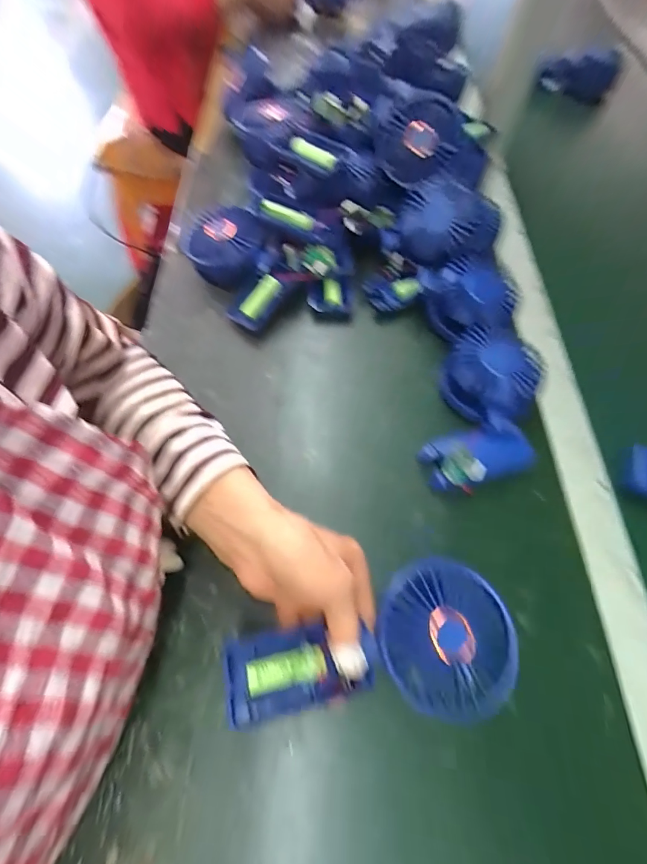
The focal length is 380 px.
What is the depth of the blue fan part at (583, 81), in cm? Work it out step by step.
Endpoints: (536, 78), (617, 78)
Physical span ≈ 15.2 cm
Span in pixels = 617 - 536 = 81 px
Depth = focal length * physical span / span in pixels = 380 * 15.2 / 81 = 71.3 cm
